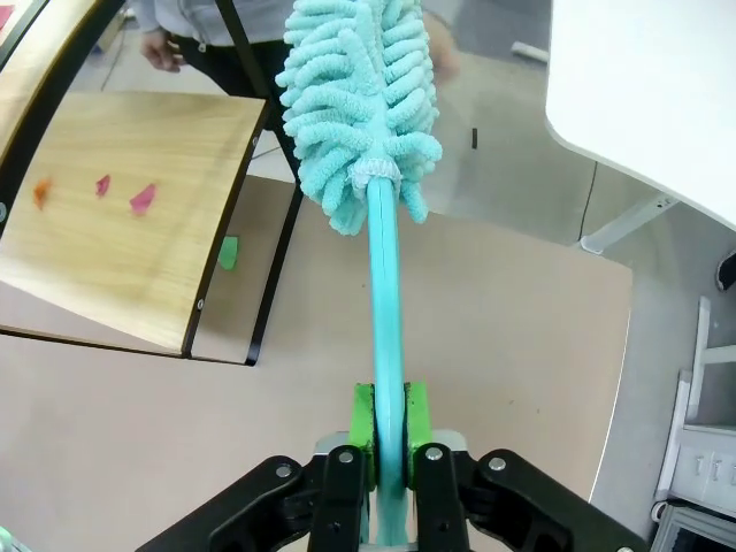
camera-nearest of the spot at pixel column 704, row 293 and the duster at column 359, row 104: The duster at column 359, row 104
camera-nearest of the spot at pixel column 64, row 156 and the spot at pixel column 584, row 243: The spot at pixel column 64, row 156
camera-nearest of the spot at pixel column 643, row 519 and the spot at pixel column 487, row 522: The spot at pixel column 487, row 522
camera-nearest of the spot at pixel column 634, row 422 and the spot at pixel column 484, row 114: The spot at pixel column 634, row 422
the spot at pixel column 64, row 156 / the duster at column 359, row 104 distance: 32.0 centimeters
